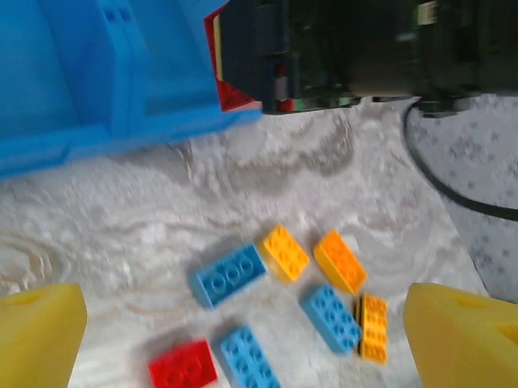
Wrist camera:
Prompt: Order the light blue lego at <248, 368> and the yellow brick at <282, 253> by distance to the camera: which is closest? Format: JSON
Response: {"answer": "light blue lego"}

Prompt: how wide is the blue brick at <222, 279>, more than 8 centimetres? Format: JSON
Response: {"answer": false}

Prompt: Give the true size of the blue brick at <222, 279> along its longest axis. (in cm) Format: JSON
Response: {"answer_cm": 6.7}

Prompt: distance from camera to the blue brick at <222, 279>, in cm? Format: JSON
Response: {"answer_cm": 31.6}

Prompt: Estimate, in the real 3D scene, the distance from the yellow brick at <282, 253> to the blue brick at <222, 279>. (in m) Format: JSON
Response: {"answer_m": 0.070}

